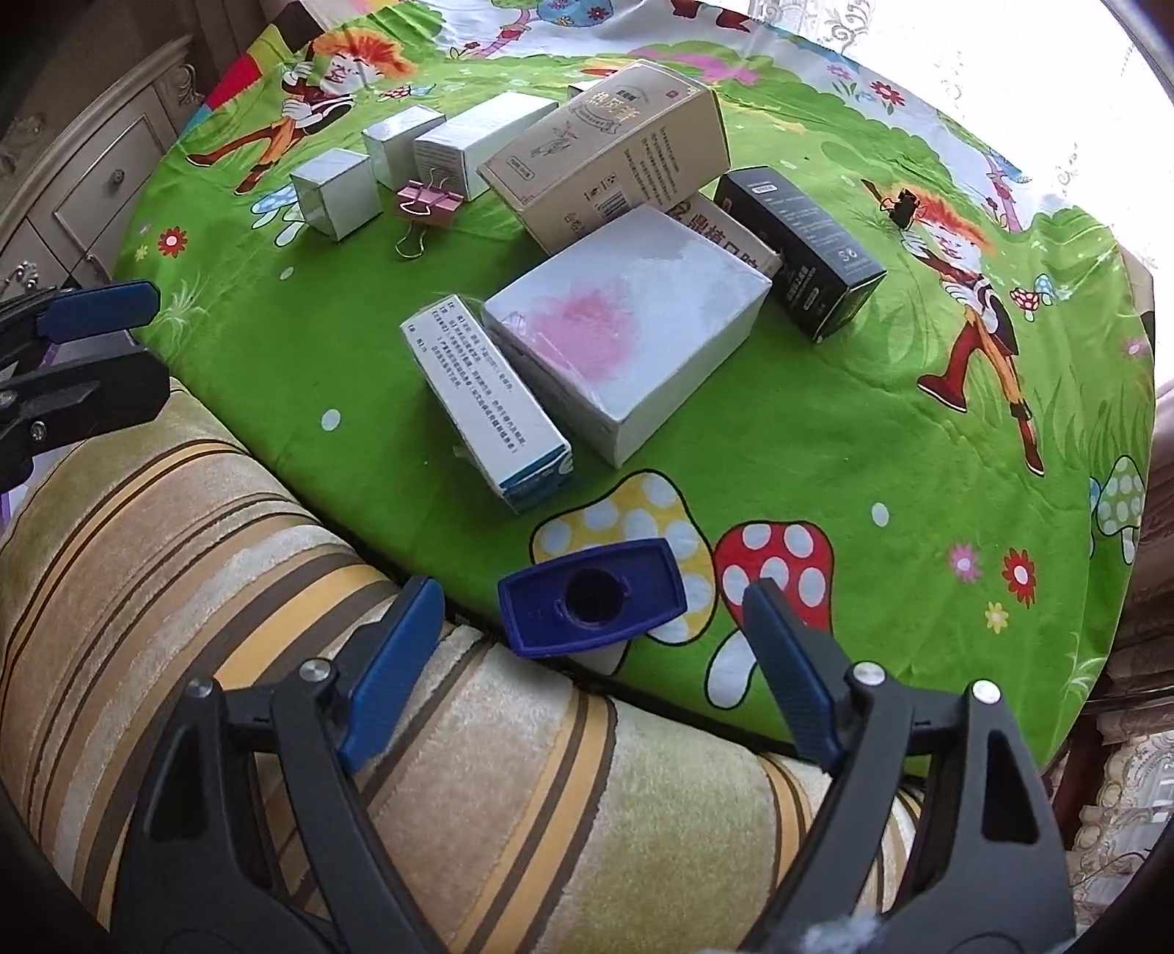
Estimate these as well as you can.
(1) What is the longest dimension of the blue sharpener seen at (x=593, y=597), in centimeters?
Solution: 5.0 cm
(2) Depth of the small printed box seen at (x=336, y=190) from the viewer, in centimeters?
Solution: 17.8 cm
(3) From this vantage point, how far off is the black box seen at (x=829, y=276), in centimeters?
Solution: 15.9 cm
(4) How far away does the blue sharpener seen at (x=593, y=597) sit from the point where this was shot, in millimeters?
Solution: 122 mm
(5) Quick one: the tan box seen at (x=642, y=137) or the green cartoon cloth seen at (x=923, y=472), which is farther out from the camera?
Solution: The green cartoon cloth
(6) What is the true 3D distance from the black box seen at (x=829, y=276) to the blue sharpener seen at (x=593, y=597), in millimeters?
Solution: 155 mm
